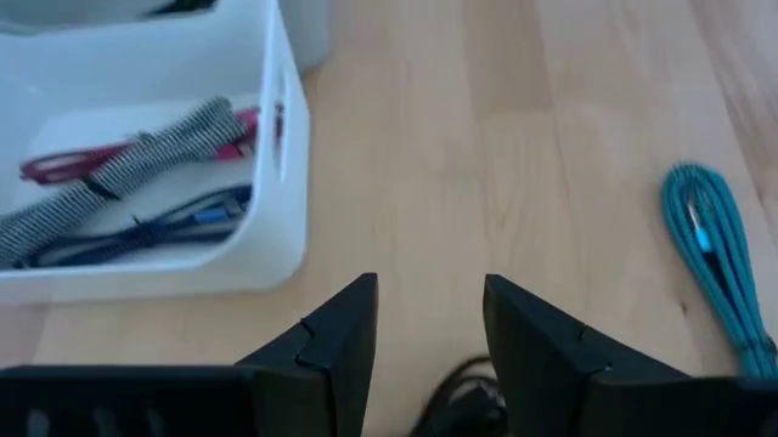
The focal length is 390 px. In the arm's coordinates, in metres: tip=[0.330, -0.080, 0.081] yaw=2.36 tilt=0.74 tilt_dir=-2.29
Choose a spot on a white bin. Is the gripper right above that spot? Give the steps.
White bin: at (101, 83)
Spot straight below the gripper: (425, 331)
Gap right in the picture ≈ -0.183 m
Gap up in the picture ≈ 0.137 m
Picture right, in the arm's axes = (cos(yaw), sin(yaw)) = (cos(2.36), sin(2.36)) = (-0.710, 0.704)
Picture up, in the arm's axes = (-sin(yaw), cos(yaw)) = (-0.704, -0.710)
Move = gap right * picture right + gap up * picture up = -0.183 * (-0.710, 0.704) + 0.137 * (-0.704, -0.710) = (0.033, -0.226) m
Goal = tip + move = (0.330, -0.080) + (0.033, -0.226) = (0.363, -0.306) m
Distance to move = sqrt(0.033^2 + (-0.226)^2) = 0.228 m
Lined up (within 0.02 m)? 0.228 >= 0.02, so no
